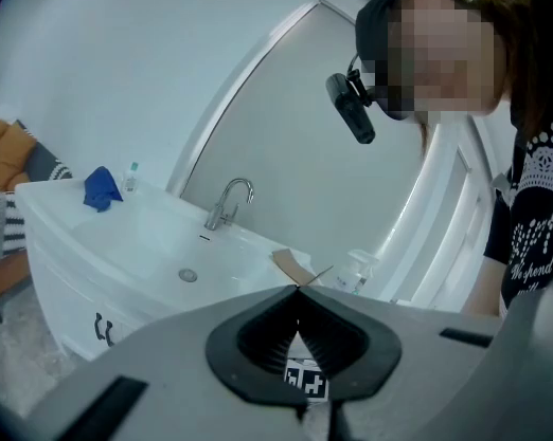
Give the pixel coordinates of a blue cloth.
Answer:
[101,187]

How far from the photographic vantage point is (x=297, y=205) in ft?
3.160

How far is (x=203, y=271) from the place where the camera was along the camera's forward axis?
0.587 m

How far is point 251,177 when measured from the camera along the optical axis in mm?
870

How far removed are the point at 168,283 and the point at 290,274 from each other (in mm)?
446

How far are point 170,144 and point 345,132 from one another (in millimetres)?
992

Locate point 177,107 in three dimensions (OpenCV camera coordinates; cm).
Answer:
(-45.4, -49.0, 56.2)

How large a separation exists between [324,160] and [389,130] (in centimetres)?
63.4

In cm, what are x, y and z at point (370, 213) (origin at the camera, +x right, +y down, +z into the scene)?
(70.9, -5.0, 108.9)

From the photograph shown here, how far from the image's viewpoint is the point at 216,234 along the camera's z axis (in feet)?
2.188

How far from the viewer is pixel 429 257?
142.4 cm

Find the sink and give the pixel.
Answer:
[141, 243]

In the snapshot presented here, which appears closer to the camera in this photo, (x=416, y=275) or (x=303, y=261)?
(x=303, y=261)

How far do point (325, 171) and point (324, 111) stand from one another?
385 millimetres

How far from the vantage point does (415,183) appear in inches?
43.64

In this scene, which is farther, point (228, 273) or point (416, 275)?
point (416, 275)

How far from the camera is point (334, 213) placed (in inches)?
40.48

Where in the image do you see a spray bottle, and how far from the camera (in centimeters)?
(355,273), 40.8 centimeters

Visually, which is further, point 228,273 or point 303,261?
point 303,261

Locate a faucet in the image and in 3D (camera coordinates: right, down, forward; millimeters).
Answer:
[214,218], at (-257, -7, 652)

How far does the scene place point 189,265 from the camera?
56.7 centimetres
